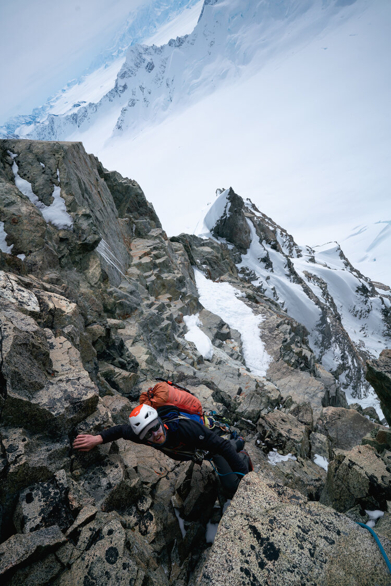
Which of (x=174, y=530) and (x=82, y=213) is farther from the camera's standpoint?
(x=82, y=213)

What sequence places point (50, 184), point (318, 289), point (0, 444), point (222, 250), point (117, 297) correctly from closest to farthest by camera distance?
point (0, 444)
point (50, 184)
point (117, 297)
point (222, 250)
point (318, 289)

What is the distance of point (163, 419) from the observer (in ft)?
15.3

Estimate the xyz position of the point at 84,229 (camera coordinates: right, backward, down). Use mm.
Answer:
(-4921, -12258, -2801)

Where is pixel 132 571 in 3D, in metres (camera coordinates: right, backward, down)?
(-0.74, -3.23, 3.24)

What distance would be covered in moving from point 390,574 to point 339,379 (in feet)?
139

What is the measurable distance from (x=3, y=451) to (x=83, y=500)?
1266 millimetres

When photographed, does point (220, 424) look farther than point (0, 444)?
Yes

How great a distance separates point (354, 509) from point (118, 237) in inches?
740

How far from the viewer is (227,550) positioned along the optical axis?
3029 millimetres

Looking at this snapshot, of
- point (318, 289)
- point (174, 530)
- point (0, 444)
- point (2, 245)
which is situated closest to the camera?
point (0, 444)

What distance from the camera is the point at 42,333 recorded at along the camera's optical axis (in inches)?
213

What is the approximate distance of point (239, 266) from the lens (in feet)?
158

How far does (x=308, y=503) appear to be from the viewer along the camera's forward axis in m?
3.55

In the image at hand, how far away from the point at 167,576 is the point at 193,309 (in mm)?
20122

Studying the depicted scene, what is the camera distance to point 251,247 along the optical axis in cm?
5203

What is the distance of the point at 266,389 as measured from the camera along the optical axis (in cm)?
1399

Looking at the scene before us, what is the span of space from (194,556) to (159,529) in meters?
0.76

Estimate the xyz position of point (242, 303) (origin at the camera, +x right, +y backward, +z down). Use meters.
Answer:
(5.18, -30.44, 1.12)

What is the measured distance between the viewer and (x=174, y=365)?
14.8 meters

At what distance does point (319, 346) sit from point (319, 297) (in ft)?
57.3

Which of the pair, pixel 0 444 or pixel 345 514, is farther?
pixel 345 514

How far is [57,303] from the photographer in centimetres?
702
